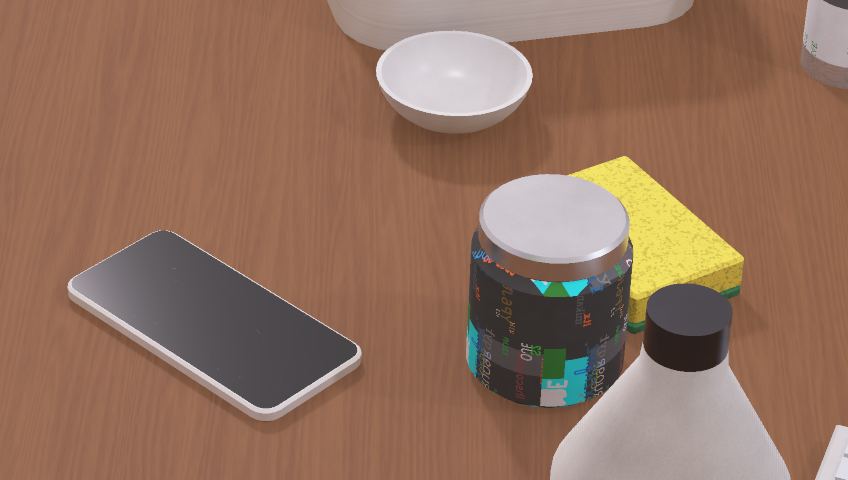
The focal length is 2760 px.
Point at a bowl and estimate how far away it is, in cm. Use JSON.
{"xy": [454, 80], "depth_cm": 163.0}
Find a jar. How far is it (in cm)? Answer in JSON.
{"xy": [549, 291], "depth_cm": 134.9}
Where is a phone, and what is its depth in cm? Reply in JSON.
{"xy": [215, 325], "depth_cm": 143.1}
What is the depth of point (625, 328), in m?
1.397
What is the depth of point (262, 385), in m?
1.393
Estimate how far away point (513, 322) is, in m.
1.364
